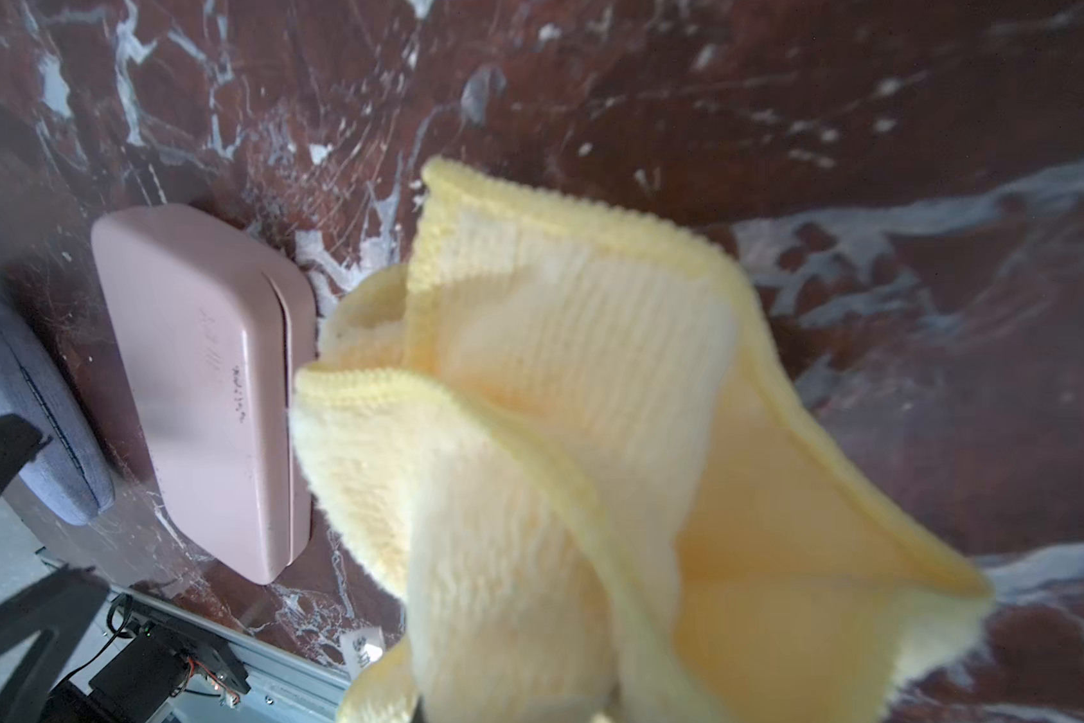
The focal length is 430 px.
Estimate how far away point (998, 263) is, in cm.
7.7
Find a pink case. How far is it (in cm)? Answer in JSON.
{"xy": [209, 299], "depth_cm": 12.9}
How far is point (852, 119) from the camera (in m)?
0.076
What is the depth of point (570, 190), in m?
0.101
